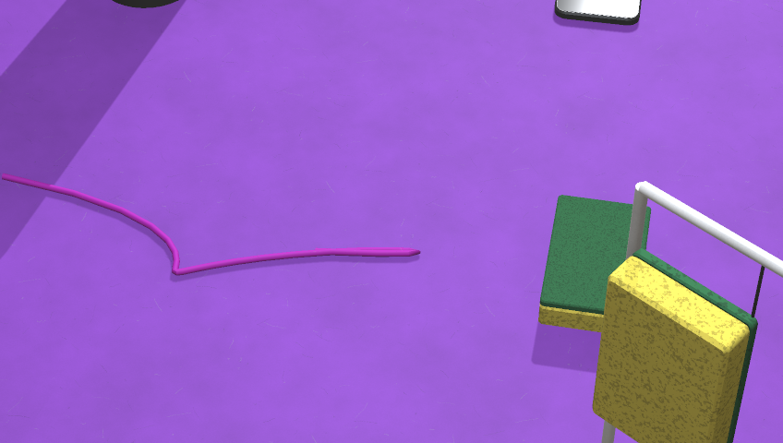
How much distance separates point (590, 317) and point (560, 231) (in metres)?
0.075

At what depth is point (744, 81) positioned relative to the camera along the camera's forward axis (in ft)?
5.186

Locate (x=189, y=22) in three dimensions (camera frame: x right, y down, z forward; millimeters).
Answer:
(-164, -161, 1627)

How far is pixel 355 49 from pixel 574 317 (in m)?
0.331

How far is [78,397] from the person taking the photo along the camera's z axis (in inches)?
53.88

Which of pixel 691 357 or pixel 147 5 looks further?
pixel 147 5

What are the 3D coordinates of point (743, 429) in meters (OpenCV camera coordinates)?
(0.237, 0.140, 1.351)

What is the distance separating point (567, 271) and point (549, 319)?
1.43 inches

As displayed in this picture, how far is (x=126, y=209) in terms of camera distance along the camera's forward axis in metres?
1.480

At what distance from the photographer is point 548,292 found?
1.398 m

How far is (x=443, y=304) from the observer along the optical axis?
1.425 m

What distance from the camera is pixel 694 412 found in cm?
99.3

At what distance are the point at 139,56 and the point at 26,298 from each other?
260mm

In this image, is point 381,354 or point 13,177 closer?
point 381,354

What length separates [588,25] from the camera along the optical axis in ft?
5.332

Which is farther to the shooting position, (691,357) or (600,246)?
(600,246)

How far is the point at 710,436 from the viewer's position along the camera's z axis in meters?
0.998
